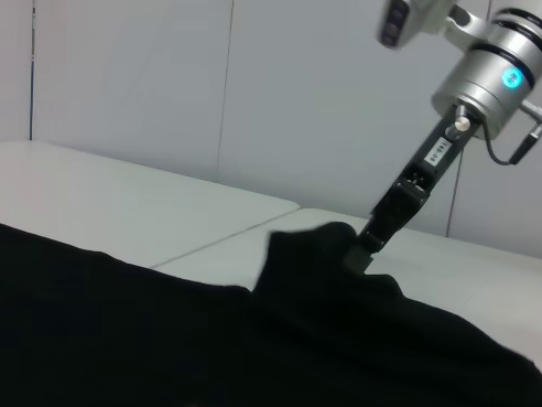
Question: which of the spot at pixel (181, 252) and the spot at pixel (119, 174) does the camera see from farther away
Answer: the spot at pixel (119, 174)

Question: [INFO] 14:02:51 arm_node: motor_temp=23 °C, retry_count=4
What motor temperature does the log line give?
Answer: The log line gives a motor temperature of 23 °C.

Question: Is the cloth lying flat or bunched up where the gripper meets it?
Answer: Bunched up

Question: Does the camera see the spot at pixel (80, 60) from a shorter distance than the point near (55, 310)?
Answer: no

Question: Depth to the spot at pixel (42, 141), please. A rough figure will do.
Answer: approximately 112 centimeters

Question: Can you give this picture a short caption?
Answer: Robot gripper at work on dark cloth

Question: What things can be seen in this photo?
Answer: A robot arm with a gripper, a piece of black fabric, a white surface and a pale panelled wall.

